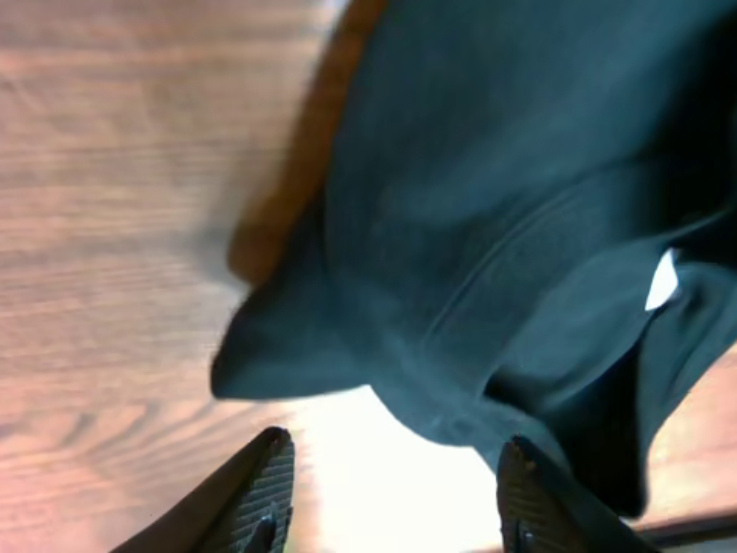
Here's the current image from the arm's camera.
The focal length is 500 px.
Along the camera's viewing axis, the spot at <37, 109> is 16.7cm out.
The spot at <473, 212> appears at a camera distance of 13.7cm.
Seen from the camera, the spot at <80, 92> lies at a depth of 16.5cm.
